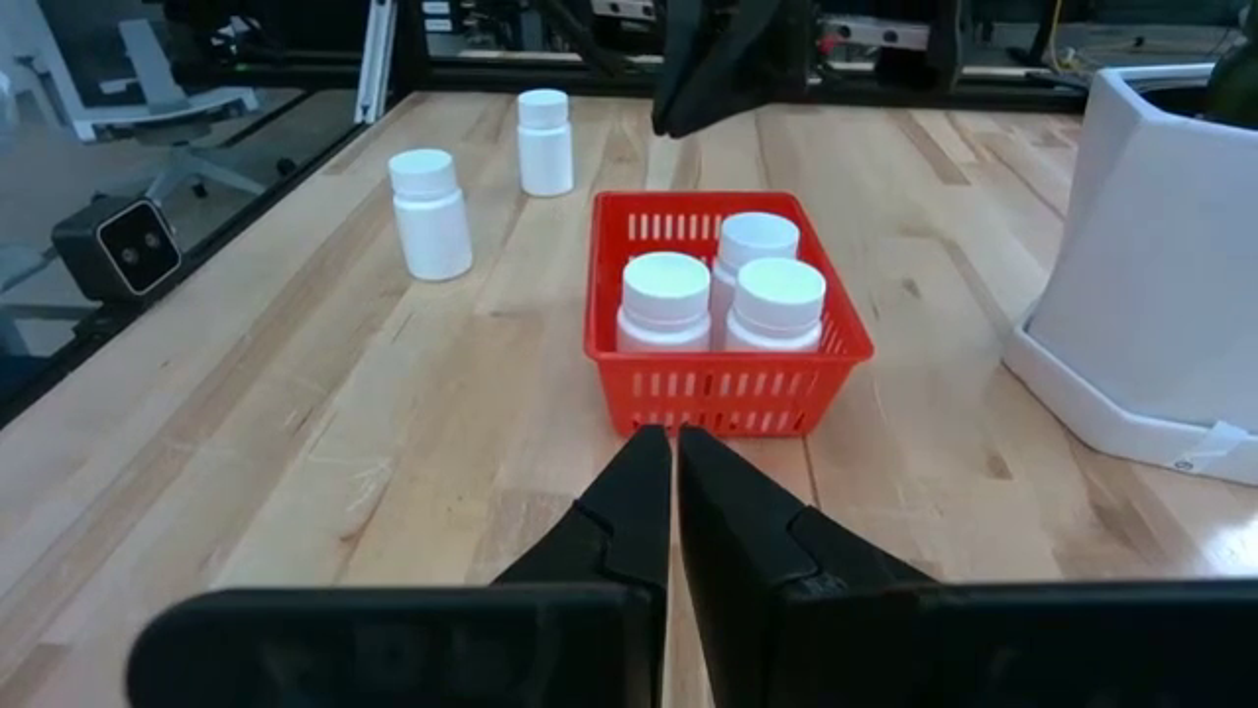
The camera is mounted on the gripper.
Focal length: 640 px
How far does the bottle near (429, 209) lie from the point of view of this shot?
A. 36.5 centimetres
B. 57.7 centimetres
A
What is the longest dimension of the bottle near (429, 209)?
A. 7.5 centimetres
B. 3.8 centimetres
A
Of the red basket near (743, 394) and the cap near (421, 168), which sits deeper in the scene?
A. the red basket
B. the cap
B
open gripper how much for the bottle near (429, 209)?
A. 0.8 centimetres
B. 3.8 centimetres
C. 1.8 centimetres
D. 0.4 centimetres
B
